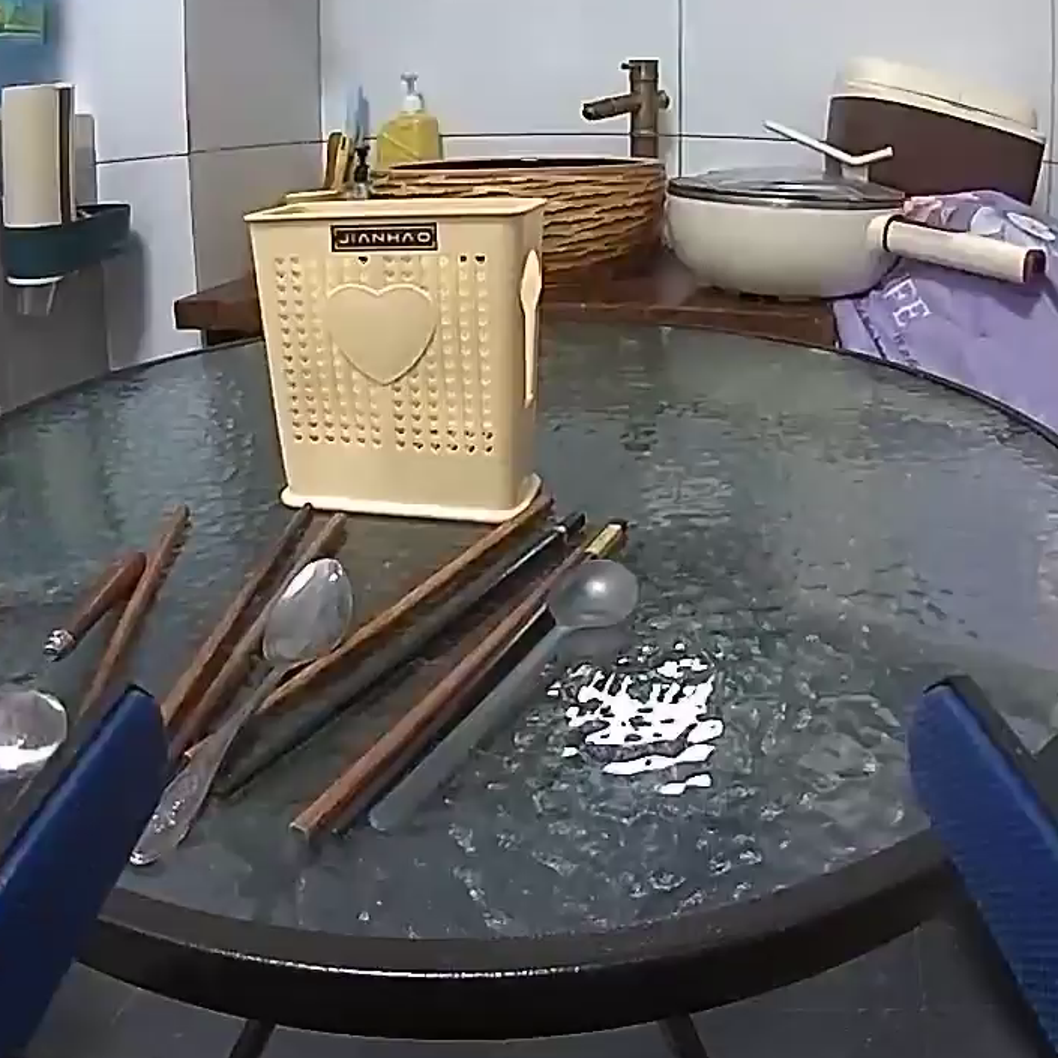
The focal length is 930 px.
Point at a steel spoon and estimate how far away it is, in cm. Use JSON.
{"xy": [311, 610], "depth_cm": 34.2}
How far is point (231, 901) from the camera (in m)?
0.222
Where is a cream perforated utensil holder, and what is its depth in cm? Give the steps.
Pixel: (402, 311)
Edges: (267, 358), (536, 358)
Span in pixels = 536 - 267 = 269 px
True span ≈ 13.8 cm
Depth = focal length × true span / span in pixels = 930 × 13.8 / 269 = 47.7 cm
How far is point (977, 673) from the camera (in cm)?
32.0
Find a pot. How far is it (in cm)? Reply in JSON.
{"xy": [796, 236], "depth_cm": 94.2}
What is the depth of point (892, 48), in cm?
125.8
